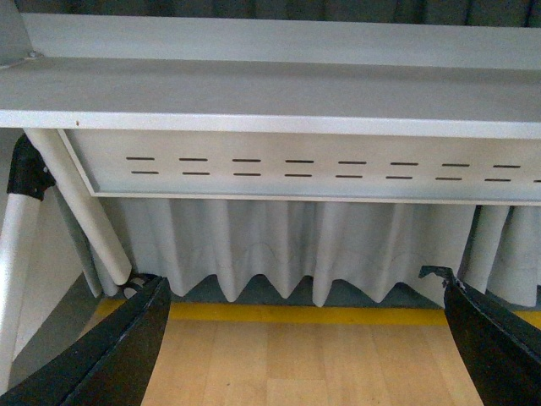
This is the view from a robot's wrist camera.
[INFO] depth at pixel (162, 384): 65.2 centimeters.
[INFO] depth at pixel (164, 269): 76.5 centimeters.
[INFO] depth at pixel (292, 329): 76.9 centimeters.
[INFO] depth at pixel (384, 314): 80.6 centimeters.
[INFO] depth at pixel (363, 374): 68.0 centimeters.
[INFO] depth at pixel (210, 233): 72.4 centimeters.
